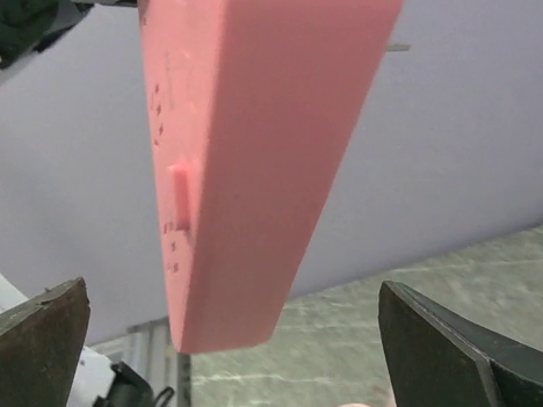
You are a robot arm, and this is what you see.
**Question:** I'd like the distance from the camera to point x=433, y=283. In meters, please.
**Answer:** approximately 0.753 m

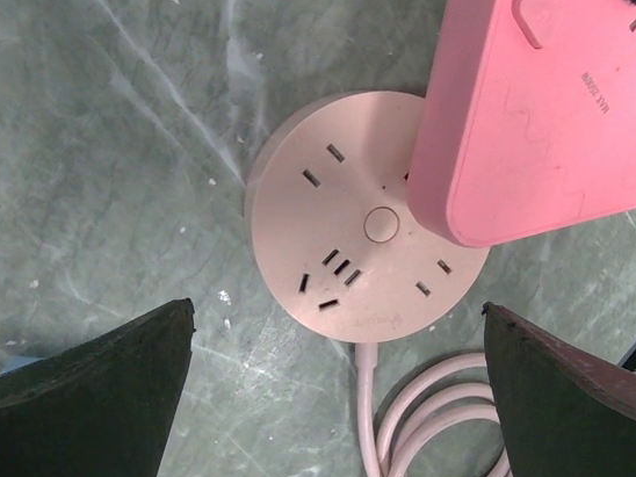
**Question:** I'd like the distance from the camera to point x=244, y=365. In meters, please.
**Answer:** approximately 0.230 m

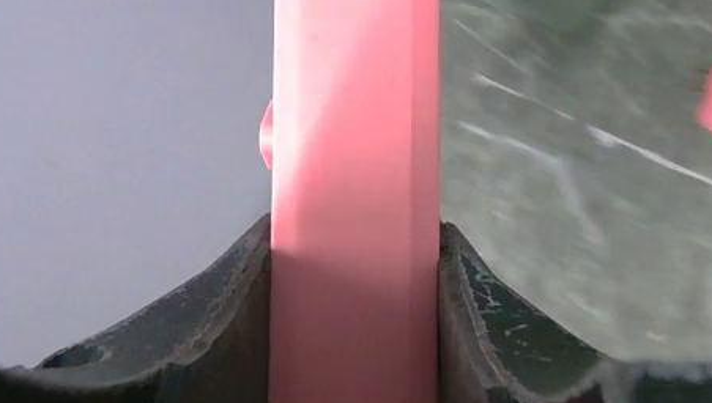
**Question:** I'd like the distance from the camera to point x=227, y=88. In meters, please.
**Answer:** approximately 0.607 m

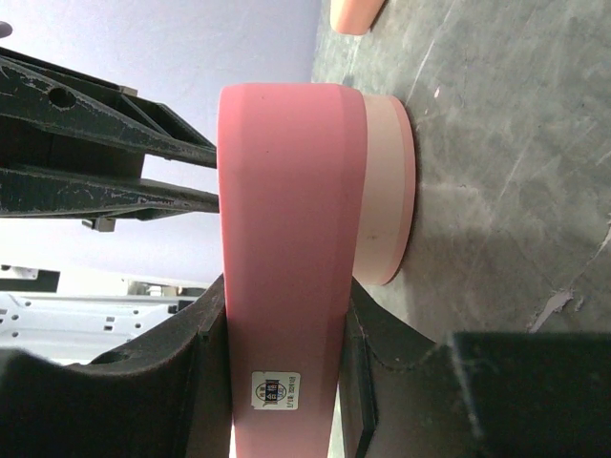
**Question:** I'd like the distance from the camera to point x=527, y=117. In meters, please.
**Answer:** approximately 0.110 m

